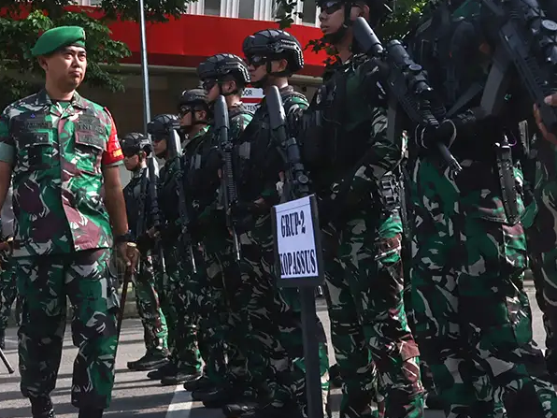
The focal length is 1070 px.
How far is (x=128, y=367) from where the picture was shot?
10.4 metres

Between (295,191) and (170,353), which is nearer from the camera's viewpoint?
(295,191)

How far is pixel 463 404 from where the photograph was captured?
4.26 meters

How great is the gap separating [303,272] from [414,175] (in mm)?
1135

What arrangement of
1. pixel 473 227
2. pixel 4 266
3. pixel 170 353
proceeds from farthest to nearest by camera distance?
pixel 170 353, pixel 4 266, pixel 473 227

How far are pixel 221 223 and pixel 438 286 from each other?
12.0 feet

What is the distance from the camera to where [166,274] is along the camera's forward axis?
34.8ft

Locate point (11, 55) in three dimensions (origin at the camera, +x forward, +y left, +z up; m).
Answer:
(18.35, 4.61, 2.65)

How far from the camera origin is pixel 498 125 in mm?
4092

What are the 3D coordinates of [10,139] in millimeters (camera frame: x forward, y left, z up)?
(5880, 1478, 382)

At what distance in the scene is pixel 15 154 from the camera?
5.89m

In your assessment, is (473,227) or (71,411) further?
(71,411)

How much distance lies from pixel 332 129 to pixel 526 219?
1830 mm

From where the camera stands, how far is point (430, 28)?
14.5ft

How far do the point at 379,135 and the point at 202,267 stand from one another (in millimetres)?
3937

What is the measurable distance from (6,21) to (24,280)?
12190 millimetres

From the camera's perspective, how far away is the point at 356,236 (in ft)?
16.5

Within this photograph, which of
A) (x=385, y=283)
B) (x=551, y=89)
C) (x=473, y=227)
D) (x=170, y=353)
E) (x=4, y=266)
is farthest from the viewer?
(x=170, y=353)

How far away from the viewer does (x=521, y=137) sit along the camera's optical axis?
467 cm

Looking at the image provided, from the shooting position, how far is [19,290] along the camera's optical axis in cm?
582

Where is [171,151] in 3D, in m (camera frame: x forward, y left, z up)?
(9.62, 0.96, 0.52)

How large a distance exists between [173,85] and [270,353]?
2854 centimetres

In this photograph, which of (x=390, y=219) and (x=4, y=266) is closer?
(x=390, y=219)
